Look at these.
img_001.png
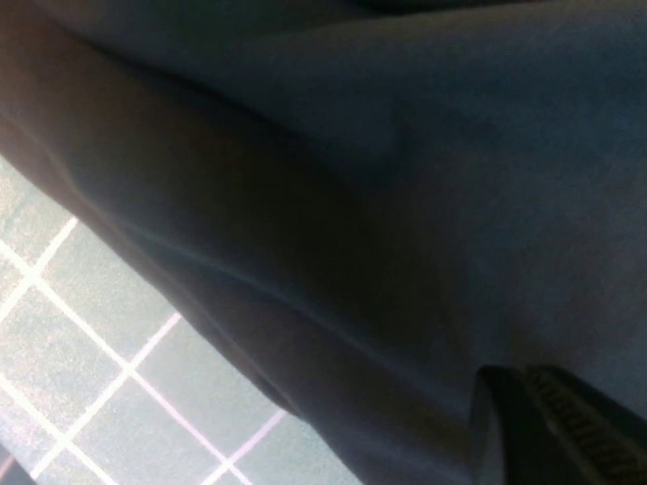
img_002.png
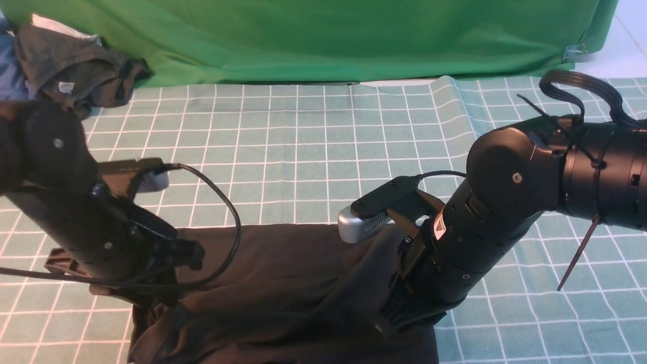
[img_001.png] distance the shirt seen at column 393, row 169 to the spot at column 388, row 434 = 7.5cm
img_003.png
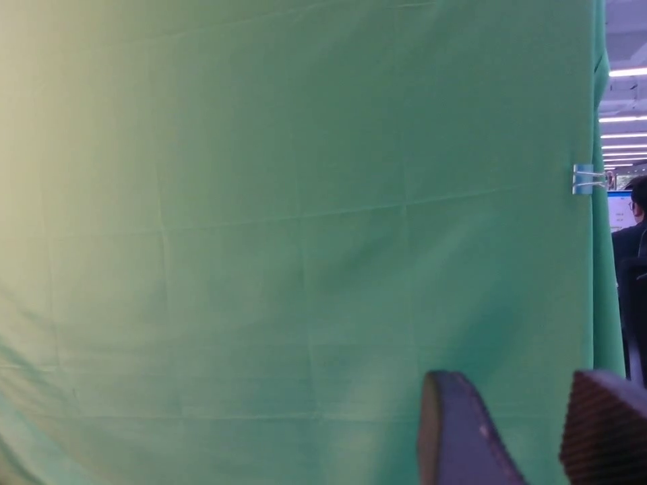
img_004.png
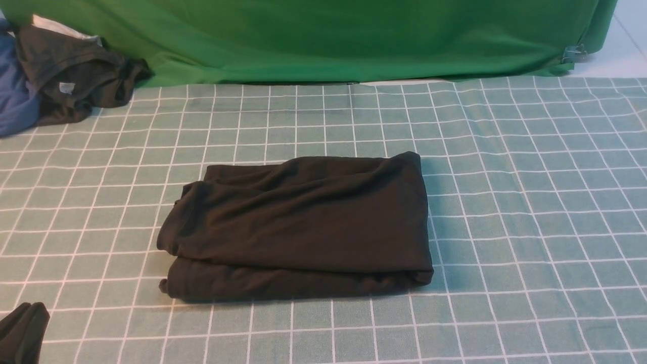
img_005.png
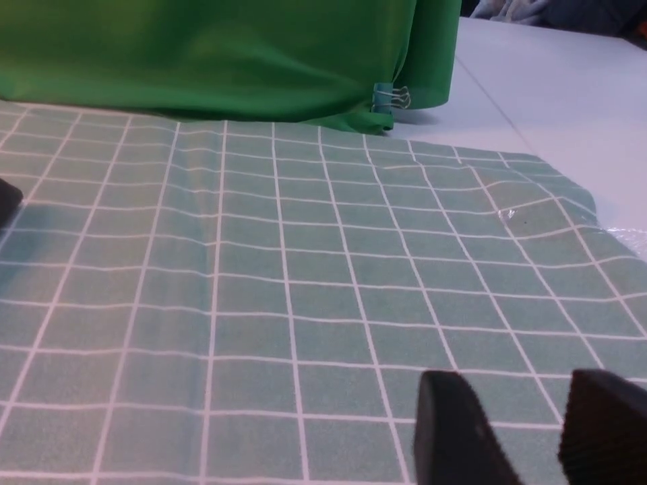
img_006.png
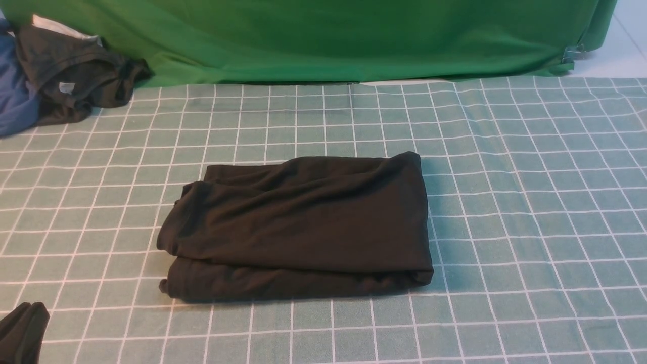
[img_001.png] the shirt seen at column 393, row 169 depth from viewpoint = 17.2cm
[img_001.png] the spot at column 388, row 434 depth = 17.4cm
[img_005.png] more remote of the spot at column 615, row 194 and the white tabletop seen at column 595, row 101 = The white tabletop seen at column 595, row 101
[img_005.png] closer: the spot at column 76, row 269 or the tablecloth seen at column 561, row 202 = The spot at column 76, row 269
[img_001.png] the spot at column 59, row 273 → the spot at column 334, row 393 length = 10.9cm
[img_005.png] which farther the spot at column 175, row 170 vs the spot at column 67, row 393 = The spot at column 175, row 170
